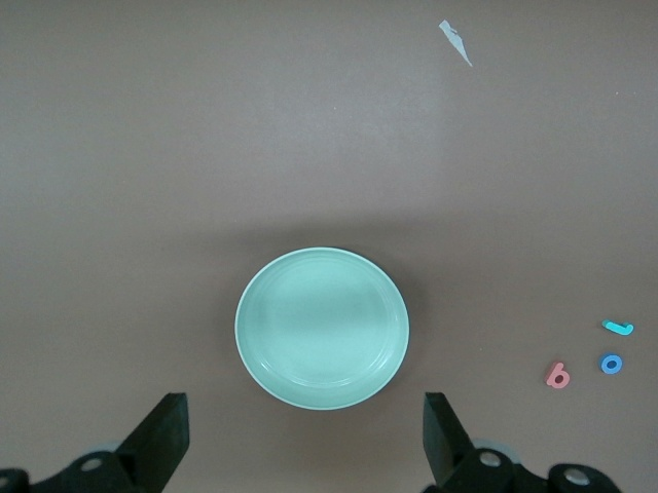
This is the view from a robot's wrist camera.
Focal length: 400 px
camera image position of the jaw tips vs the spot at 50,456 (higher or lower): higher
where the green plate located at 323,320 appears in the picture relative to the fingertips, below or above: above
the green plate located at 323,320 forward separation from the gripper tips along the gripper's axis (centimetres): 31
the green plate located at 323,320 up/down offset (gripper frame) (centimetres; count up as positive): -5
